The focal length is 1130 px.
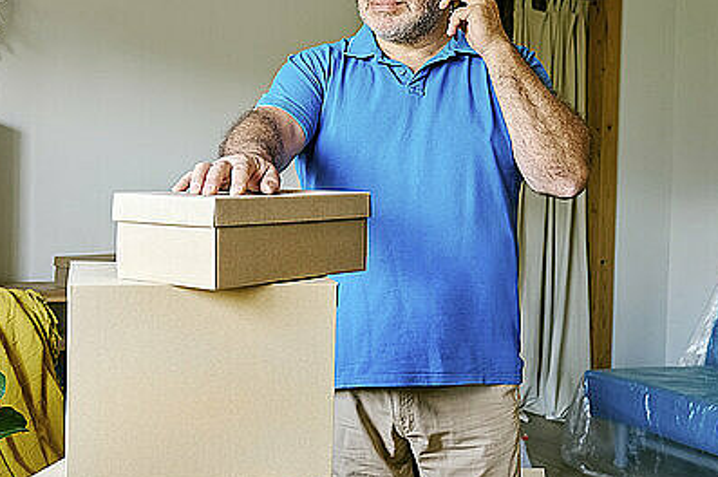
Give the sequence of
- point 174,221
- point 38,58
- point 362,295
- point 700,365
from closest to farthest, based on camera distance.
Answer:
point 174,221 → point 362,295 → point 38,58 → point 700,365

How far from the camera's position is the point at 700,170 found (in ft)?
17.8

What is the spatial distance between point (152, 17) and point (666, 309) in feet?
9.76

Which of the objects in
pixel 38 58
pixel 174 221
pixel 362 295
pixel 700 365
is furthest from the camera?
pixel 700 365

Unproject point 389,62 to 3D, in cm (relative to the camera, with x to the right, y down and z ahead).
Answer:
(5, -29, 186)

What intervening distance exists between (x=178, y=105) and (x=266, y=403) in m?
3.11

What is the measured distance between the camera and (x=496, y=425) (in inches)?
72.3

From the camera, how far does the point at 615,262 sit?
551 centimetres

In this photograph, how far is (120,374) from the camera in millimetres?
1319

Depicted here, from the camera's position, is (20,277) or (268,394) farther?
(20,277)

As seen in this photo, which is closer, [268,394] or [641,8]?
[268,394]

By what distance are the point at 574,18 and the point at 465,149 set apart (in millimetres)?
3895

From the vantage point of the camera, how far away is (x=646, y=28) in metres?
5.51

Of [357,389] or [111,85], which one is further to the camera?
[111,85]

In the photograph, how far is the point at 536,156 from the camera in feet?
5.74

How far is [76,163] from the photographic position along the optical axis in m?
4.14

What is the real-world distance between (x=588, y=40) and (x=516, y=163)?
389 cm

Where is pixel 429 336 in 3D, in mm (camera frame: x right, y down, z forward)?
(112, 156, 1799)

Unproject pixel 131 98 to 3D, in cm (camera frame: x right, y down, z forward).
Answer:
(-86, -53, 423)

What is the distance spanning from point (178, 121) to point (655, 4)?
8.44 ft

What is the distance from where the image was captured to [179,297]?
4.32 feet

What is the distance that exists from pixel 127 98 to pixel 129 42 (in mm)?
210

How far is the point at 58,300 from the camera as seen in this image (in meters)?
3.72
